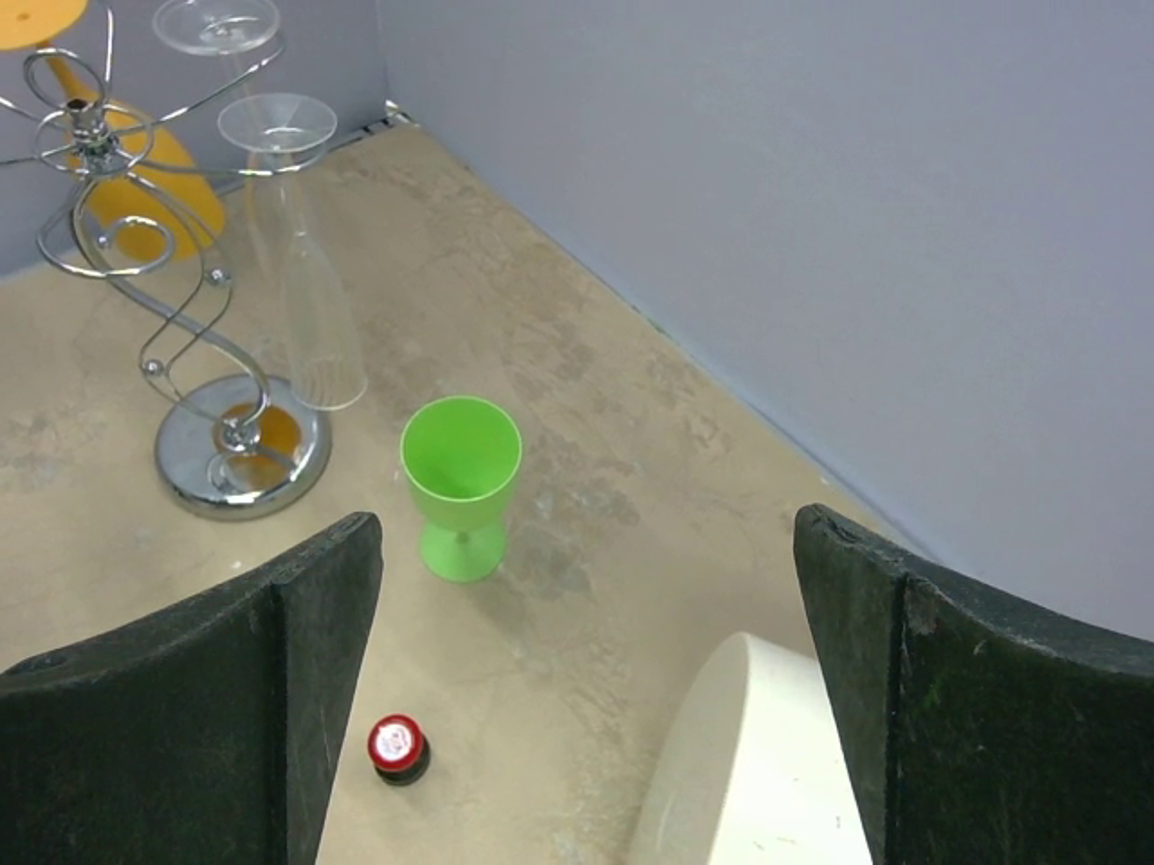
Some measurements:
the green goblet est. width: 7 cm.
the red cap physical width: 4 cm.
Euclidean distance the red cap located at x=393, y=739 to the green goblet located at x=462, y=440: 21 cm.
measured depth of the green goblet: 54 cm.
distance from camera to the red cap: 47 cm.
